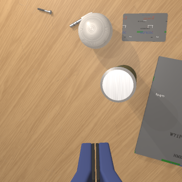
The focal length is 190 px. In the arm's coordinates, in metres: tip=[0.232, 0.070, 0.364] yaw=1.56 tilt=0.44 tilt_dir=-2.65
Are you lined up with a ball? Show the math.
Ball: pixel (95, 30)
Going straight down, the gripper lands at: (122, 92)
Error right in the image ~ -0.043 m
Error up in the image ~ 0.123 m
Image right, in the arm's axes = (cos(yaw), sin(yaw)) = (cos(1.56), sin(1.56)) = (0.011, 1.000)
Image up, in the arm's axes = (-sin(yaw), cos(yaw)) = (-1.000, 0.011)
Move = error right * image right + error up * image up = -0.043 * (0.011, 1.000) + 0.123 * (-1.000, 0.011) = (-0.123, -0.042) m
Goal = tip + move = (0.232, 0.070) + (-0.123, -0.042) = (0.109, 0.028) m
Length of the move = sqrt((-0.123)**2 + (-0.042)**2) = 0.130 m
Lined up (within 0.02 m)? 0.130 >= 0.02, so no
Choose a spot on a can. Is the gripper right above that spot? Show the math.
Can: pixel (119, 83)
Going straight down, the gripper lands at: (122, 92)
Error right in the image ~ 0.005 m
Error up in the image ~ 0.036 m
Image right, in the arm's axes = (cos(yaw), sin(yaw)) = (cos(1.56), sin(1.56)) = (0.011, 1.000)
Image up, in the arm's axes = (-sin(yaw), cos(yaw)) = (-1.000, 0.011)
Move = error right * image right + error up * image up = 0.005 * (0.011, 1.000) + 0.036 * (-1.000, 0.011) = (-0.036, 0.005) m
Goal = tip + move = (0.232, 0.070) + (-0.036, 0.005) = (0.196, 0.075) m
Length of the move = sqrt((-0.036)**2 + 0.005**2) = 0.036 m
Lined up (within 0.02 m)? 0.036 >= 0.02, so no
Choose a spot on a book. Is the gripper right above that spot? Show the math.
Book: pixel (180, 114)
Going straight down, the gripper lands at: (122, 92)
Error right in the image ~ 0.117 m
Error up in the image ~ -0.041 m
Image right, in the arm's axes = (cos(yaw), sin(yaw)) = (cos(1.56), sin(1.56)) = (0.011, 1.000)
Image up, in the arm's axes = (-sin(yaw), cos(yaw)) = (-1.000, 0.011)
Move = error right * image right + error up * image up = 0.117 * (0.011, 1.000) + (-0.041) * (-1.000, 0.011) = (0.042, 0.117) m
Goal = tip + move = (0.232, 0.070) + (0.042, 0.117) = (0.274, 0.187) m
Length of the move = sqrt(0.042**2 + 0.117**2) = 0.124 m
Lined up (within 0.02 m)? 0.124 >= 0.02, so no
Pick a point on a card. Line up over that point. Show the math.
Card: pixel (144, 27)
Going straight down, the gripper lands at: (122, 92)
Error right in the image ~ 0.044 m
Error up in the image ~ 0.134 m
Image right, in the arm's axes = (cos(yaw), sin(yaw)) = (cos(1.56), sin(1.56)) = (0.011, 1.000)
Image up, in the arm's axes = (-sin(yaw), cos(yaw)) = (-1.000, 0.011)
Move = error right * image right + error up * image up = 0.044 * (0.011, 1.000) + 0.134 * (-1.000, 0.011) = (-0.134, 0.045) m
Goal = tip + move = (0.232, 0.070) + (-0.134, 0.045) = (0.098, 0.115) m
Length of the move = sqrt((-0.134)**2 + 0.045**2) = 0.141 m
Lined up already (within 0.02 m)? 0.141 >= 0.02, so no
